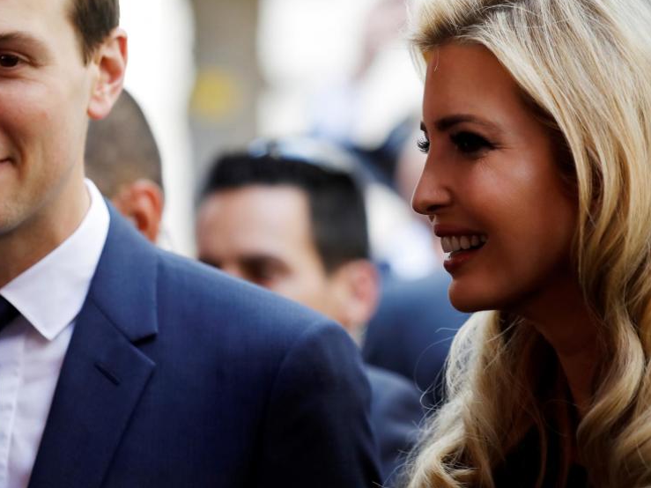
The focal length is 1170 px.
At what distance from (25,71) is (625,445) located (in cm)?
119

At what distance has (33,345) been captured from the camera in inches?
82.3

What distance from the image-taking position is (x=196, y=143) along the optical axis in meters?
13.1

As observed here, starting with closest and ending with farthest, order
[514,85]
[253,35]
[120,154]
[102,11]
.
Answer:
1. [514,85]
2. [102,11]
3. [120,154]
4. [253,35]

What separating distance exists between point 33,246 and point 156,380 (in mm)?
338

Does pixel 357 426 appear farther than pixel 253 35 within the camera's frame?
No

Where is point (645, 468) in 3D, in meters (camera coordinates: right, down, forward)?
(0.46, 0.32, 1.71)

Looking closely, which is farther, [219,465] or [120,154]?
[120,154]

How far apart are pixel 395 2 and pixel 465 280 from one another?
18.0 feet

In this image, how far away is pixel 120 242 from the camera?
222 centimetres

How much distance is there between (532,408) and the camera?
2.13m

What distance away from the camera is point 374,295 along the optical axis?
12.4 feet

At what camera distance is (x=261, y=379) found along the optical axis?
206cm

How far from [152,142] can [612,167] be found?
166cm

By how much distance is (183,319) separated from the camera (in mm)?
2161

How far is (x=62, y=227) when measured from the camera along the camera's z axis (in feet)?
7.08

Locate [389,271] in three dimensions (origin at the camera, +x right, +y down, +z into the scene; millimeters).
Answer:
(306, 132, 5587)

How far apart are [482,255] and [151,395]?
0.63 meters

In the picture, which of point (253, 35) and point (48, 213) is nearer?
point (48, 213)

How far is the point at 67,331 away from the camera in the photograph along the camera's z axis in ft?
6.89

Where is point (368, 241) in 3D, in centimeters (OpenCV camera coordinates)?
(14, -1, 384)

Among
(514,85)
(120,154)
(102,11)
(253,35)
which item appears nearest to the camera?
(514,85)

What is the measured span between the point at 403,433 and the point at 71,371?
1184 millimetres
